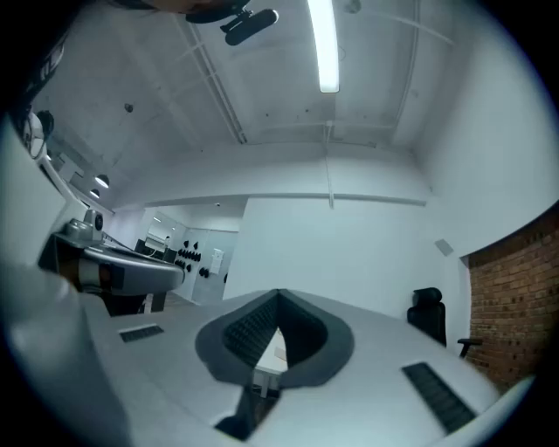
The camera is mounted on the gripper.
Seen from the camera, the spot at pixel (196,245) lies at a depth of 3.50 m.
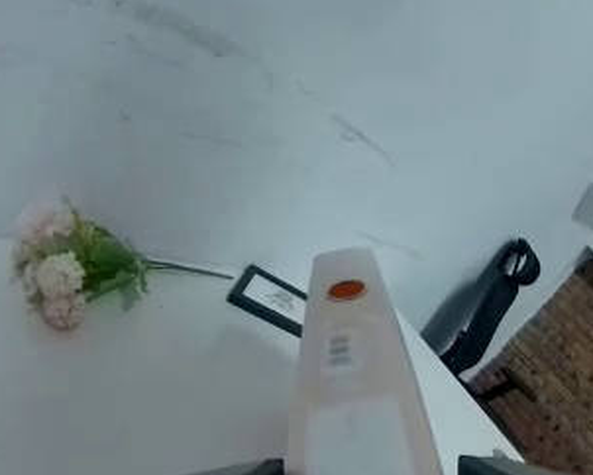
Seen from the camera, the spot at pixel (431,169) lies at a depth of 0.59 m.
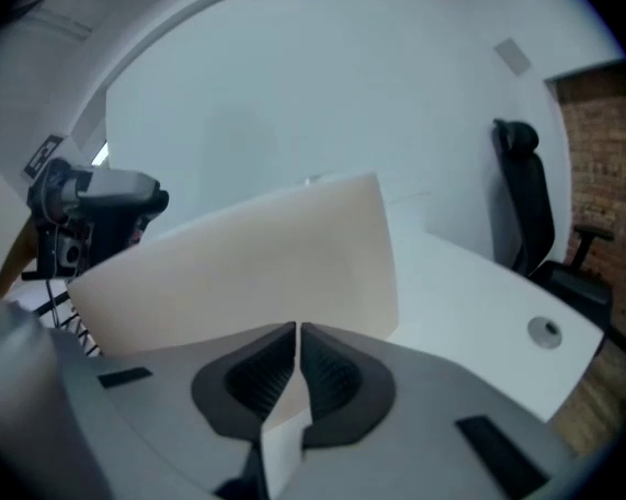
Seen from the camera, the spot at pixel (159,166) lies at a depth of 0.48 m.
